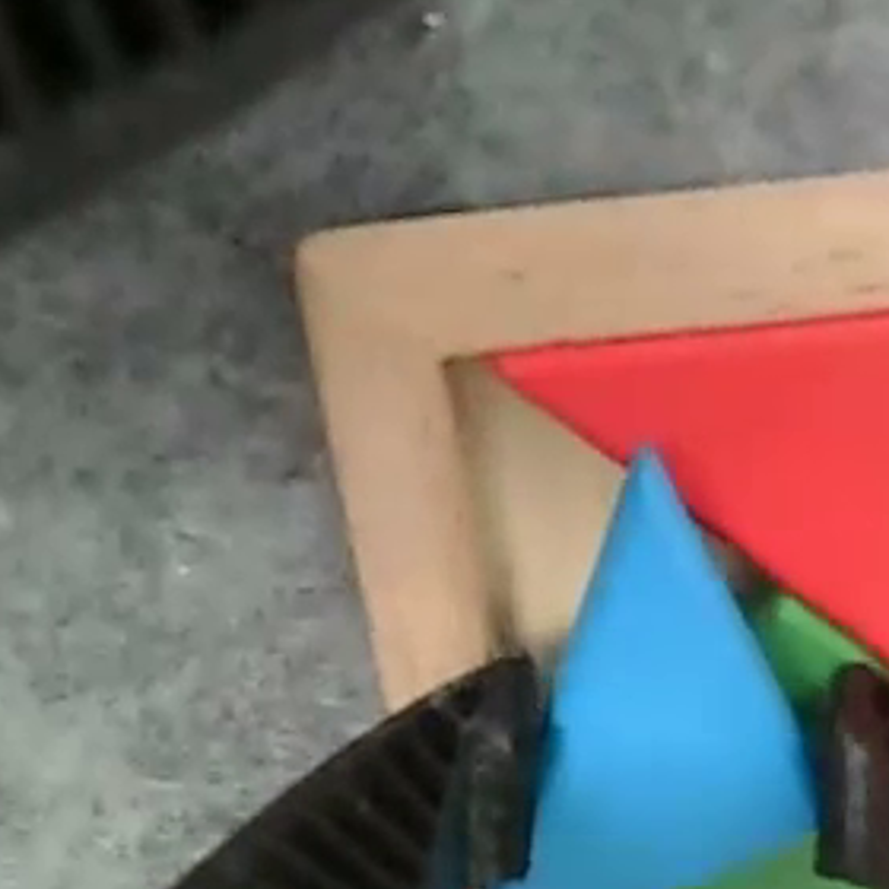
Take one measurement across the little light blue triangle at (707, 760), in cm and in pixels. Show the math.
True size ≈ 2.2 cm
Edge pixels: (551, 709), (810, 795)
Size in pixels = √((810 - 551)² + (795 - 709)²) = 273 px
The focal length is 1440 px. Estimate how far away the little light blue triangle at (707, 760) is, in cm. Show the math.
Depth = focal length · true size / size in pixels = 1440 · 2.2 / 273 = 11.6 cm
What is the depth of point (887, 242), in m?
0.12
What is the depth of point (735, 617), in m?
0.12
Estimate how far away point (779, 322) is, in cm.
11.6
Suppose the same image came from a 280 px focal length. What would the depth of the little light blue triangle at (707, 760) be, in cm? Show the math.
Depth = focal length · true size / size in pixels = 280 · 2.2 / 273 = 2.3 cm
